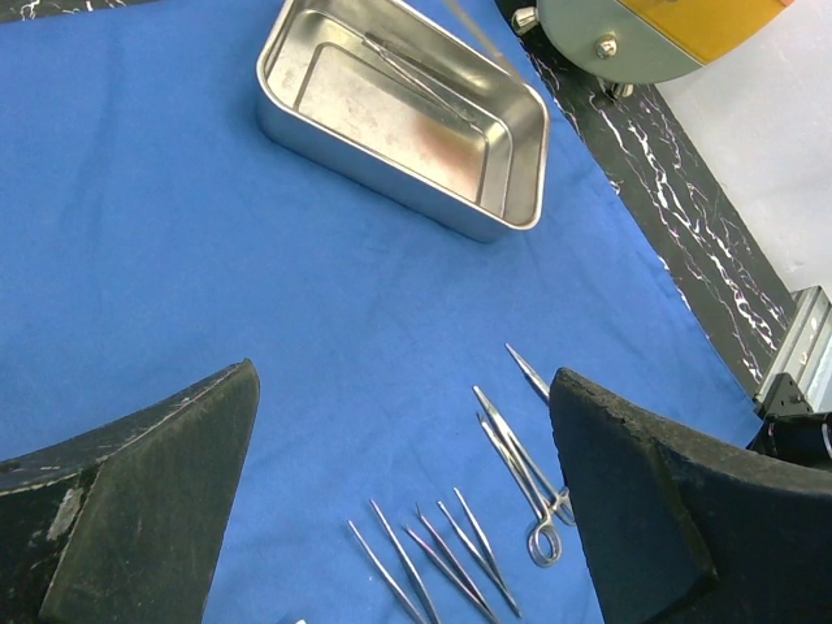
- Along the tool's pointing axis, how far past the tip is the blue cloth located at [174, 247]? Measure in cm. Round it. Answer in JSON.
- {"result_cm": 15}
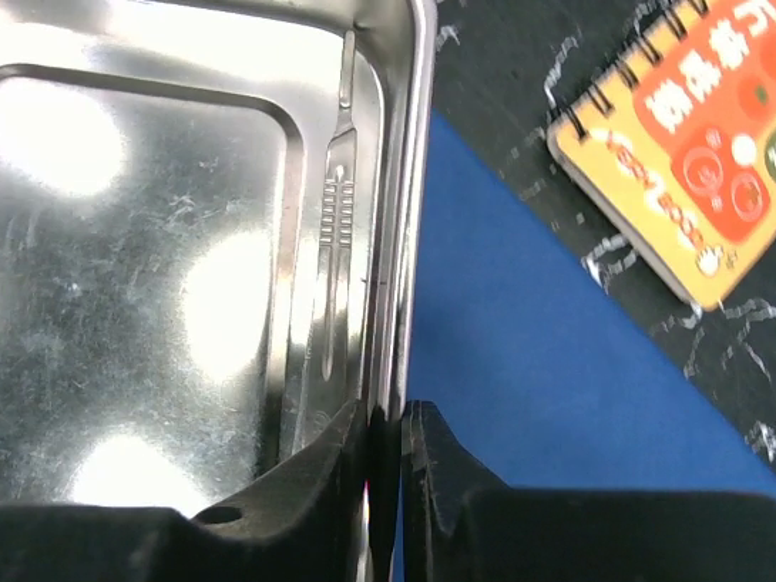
- Along the tool's pointing axis, how far past the tip is the tray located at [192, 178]? Measure in cm. Round it. Answer in JSON.
- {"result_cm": 6}
